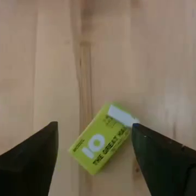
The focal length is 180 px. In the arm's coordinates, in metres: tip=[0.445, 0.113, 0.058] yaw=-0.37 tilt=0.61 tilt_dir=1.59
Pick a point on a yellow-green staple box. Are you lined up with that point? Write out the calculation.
Yellow-green staple box: at (101, 139)
Spot straight below the gripper: (103, 131)
Offset right in the picture ≈ -0.002 m
Offset up in the picture ≈ -0.006 m
Picture right, in the arm's axes = (cos(yaw), sin(yaw)) = (cos(-0.37), sin(-0.37)) = (0.932, -0.362)
Picture up, in the arm's axes = (-sin(yaw), cos(yaw)) = (0.362, 0.932)
Move = offset right · picture right + offset up · picture up = -0.002 · (0.932, -0.362) + (-0.006) · (0.362, 0.932) = (-0.004, -0.005) m
New position = tip + move = (0.445, 0.113) + (-0.004, -0.005) = (0.441, 0.108) m
Distance to move = √((-0.004)² + (-0.005)²) = 0.006 m
Lined up (within 0.02 m)? 0.006 < 0.02, so yes
